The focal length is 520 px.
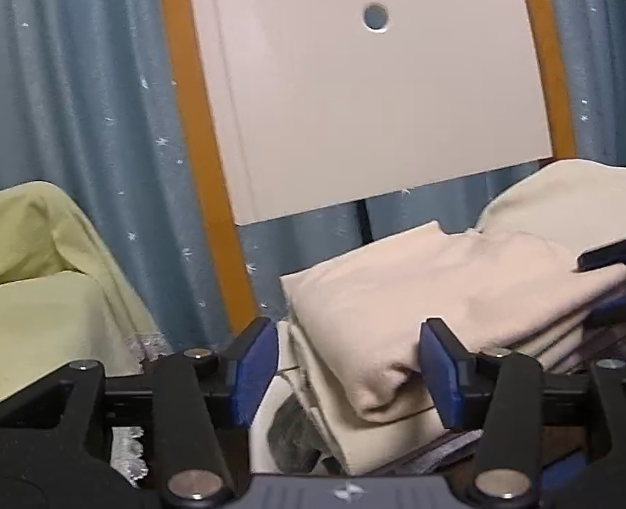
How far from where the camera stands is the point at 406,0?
0.40 metres

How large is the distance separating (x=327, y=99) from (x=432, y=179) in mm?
115

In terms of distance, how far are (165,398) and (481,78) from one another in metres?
0.42

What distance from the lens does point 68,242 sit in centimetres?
86.3

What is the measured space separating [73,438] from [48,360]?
1.983 feet

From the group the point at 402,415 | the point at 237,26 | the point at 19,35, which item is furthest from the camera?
the point at 19,35

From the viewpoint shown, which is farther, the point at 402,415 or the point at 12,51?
the point at 12,51

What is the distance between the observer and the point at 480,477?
0.06 m

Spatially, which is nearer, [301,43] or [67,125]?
[301,43]

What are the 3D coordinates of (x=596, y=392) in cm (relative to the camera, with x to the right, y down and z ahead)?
(4.9, 2.5, 7.9)

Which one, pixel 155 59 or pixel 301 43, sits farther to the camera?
pixel 155 59

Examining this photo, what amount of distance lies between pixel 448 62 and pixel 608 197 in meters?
0.21

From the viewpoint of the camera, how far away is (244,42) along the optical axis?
0.39m

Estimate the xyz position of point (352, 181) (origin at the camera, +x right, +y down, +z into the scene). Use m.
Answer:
(0.033, -0.061, 0.433)

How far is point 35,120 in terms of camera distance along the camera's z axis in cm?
91.4

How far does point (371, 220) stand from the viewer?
3.631ft

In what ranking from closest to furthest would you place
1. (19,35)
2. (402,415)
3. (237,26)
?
(402,415) < (237,26) < (19,35)

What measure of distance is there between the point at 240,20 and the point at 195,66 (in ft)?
0.17

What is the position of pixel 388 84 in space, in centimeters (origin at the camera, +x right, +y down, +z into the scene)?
(6.3, -14.2, 41.7)

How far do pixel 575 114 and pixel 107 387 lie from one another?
4.458 ft

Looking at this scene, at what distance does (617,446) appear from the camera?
63 mm

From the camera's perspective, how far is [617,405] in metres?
0.07

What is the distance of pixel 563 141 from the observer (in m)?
0.45
